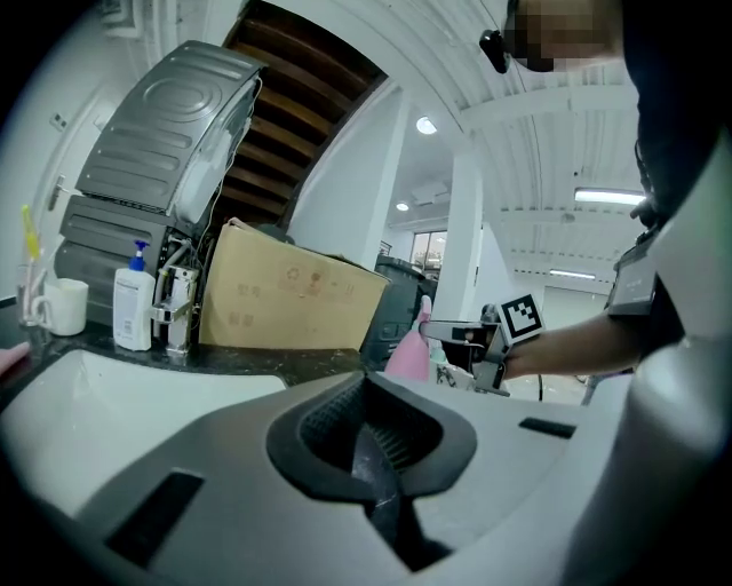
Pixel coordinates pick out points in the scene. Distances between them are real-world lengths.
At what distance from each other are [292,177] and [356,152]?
2.595 feet

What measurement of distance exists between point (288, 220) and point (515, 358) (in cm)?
252.9

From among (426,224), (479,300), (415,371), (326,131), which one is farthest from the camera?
(426,224)

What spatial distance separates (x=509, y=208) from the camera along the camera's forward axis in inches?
88.43

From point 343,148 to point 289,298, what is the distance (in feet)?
5.472

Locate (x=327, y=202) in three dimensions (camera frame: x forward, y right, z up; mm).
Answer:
(1322, -313, 729)

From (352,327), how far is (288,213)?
2049 mm

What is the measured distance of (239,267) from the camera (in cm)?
33.8

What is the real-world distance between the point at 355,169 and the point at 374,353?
4.227 feet

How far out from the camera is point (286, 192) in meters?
1.640

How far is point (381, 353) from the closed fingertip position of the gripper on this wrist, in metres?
1.116

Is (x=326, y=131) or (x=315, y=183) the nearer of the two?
(x=326, y=131)

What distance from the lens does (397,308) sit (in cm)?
121.4

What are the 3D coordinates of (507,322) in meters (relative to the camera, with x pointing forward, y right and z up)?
(0.206, 0.204, -0.046)

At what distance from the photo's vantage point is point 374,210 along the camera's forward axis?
83.5 cm

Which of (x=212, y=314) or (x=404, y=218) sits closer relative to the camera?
(x=212, y=314)

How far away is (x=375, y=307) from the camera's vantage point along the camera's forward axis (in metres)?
0.639

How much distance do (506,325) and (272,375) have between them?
0.420 meters

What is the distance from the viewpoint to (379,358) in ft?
3.768

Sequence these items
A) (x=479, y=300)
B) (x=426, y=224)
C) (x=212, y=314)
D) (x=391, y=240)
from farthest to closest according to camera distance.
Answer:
(x=391, y=240), (x=426, y=224), (x=479, y=300), (x=212, y=314)

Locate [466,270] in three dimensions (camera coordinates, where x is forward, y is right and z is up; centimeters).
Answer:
(125.2, 79.6, 15.4)

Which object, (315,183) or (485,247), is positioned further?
(485,247)

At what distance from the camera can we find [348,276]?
516 mm

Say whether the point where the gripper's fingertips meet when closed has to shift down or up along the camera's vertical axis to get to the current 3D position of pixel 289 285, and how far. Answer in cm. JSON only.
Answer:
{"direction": "up", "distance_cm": 6.5}

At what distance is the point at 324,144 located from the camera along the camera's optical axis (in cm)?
136.9

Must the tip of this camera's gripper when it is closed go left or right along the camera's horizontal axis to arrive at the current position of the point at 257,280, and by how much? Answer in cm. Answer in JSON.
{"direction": "left", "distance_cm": 26.0}

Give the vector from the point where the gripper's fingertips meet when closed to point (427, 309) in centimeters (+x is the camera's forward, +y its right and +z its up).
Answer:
(19.8, 10.6, 1.7)
